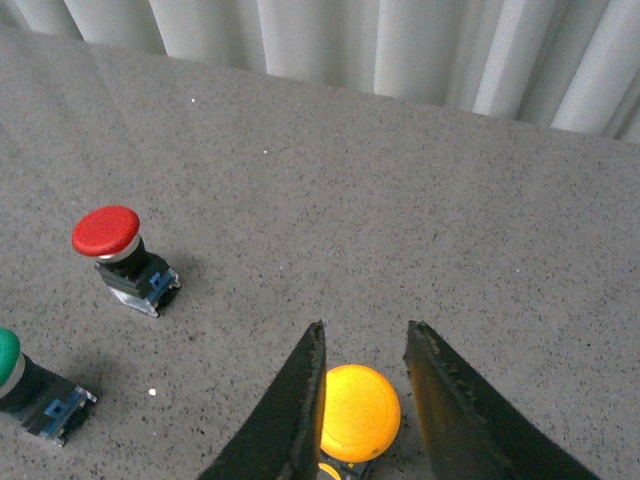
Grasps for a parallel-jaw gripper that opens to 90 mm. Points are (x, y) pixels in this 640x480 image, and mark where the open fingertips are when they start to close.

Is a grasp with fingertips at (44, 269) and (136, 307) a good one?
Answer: No

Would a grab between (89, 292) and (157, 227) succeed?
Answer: Yes

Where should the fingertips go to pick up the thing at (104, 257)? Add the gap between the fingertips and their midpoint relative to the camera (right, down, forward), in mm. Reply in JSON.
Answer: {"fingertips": [[79, 284], [168, 233]], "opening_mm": 60, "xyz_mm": [-124, 8, 251]}

